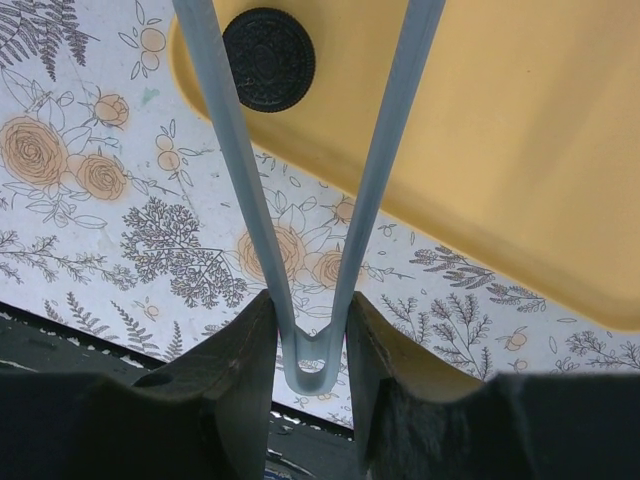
- the black biscuit located at (269, 45) left/right of gripper: left
- camera depth of the black biscuit located at (269, 45): 8 inches
